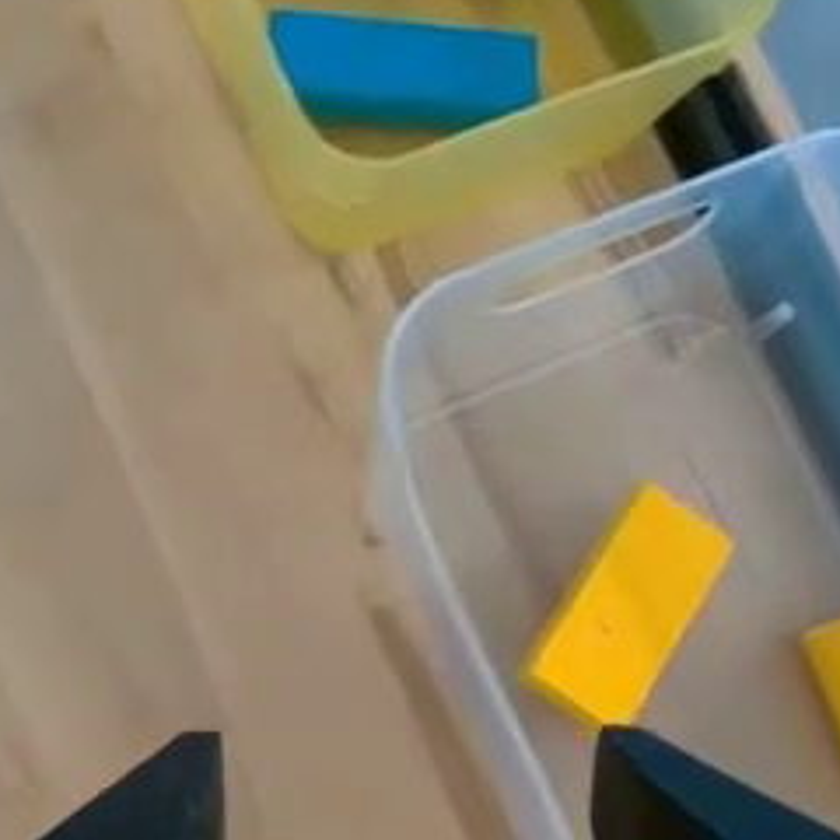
The yellow cube at x=617, y=628 width? Use cm. Roughly is fine. Digits only.
3
wondering how long the yellow cube at x=617, y=628 is
Use cm. Roughly is fine. Digits only.
6
